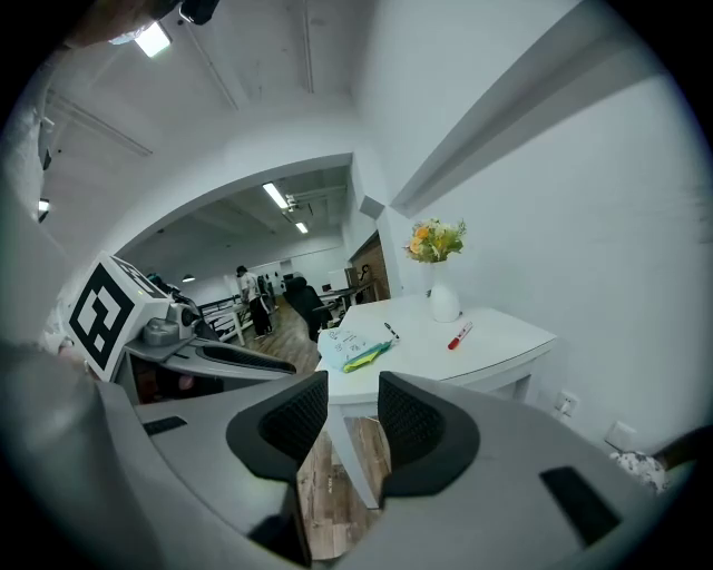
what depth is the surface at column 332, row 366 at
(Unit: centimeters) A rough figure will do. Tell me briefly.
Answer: Looks like 41 cm.
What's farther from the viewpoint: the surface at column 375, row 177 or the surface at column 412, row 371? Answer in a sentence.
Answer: The surface at column 375, row 177 is deeper.
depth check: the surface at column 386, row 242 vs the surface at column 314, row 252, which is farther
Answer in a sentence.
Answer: That's the surface at column 314, row 252.
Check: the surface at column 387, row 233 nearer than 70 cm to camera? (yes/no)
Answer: no
